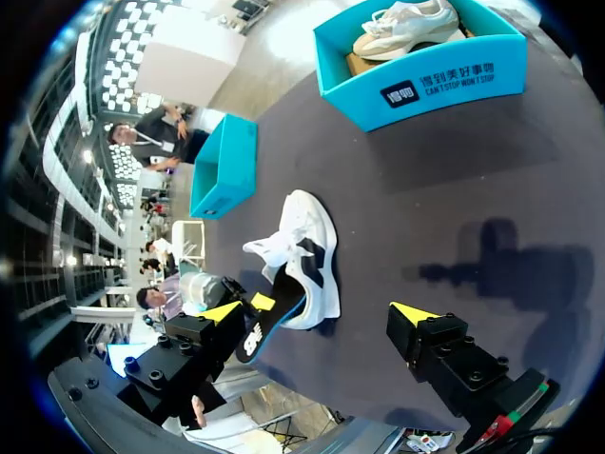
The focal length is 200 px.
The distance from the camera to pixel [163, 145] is 1.291 m.
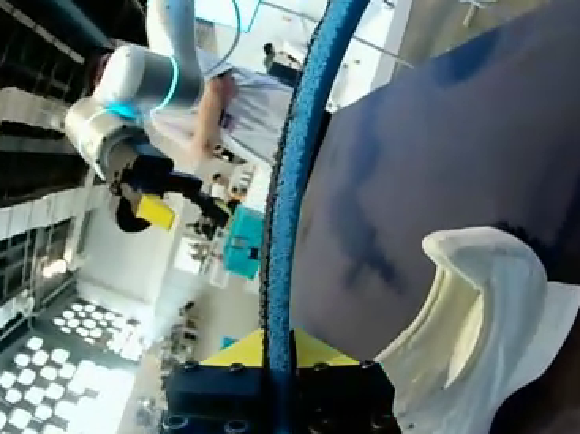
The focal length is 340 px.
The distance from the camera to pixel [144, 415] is 5.726 m.
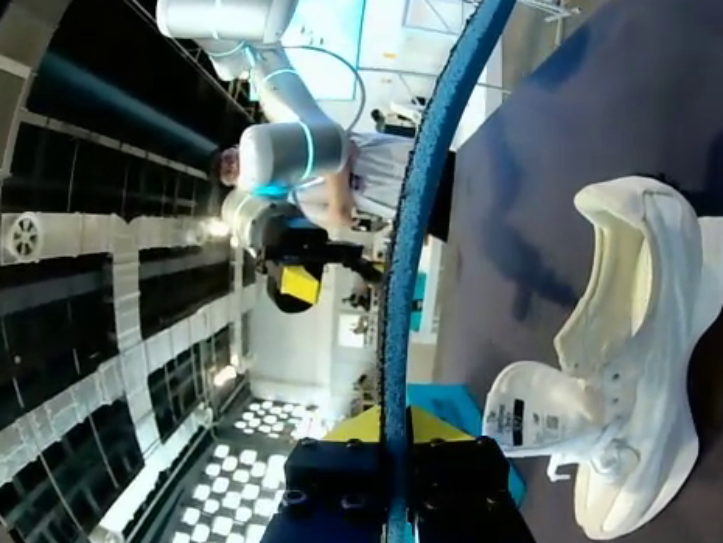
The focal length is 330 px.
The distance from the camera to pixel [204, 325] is 6.260 m.
